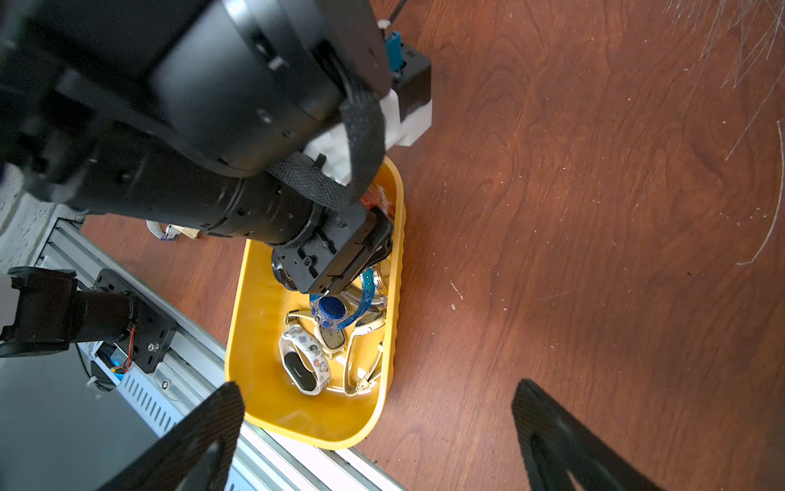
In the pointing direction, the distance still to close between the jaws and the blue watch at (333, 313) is 149 mm.
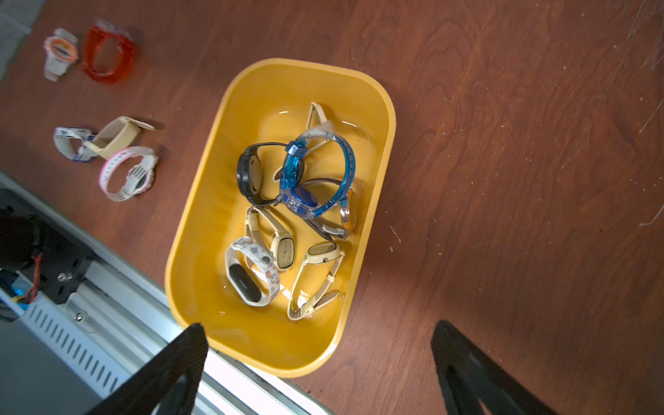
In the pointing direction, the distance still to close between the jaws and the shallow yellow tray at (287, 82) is 200 mm.
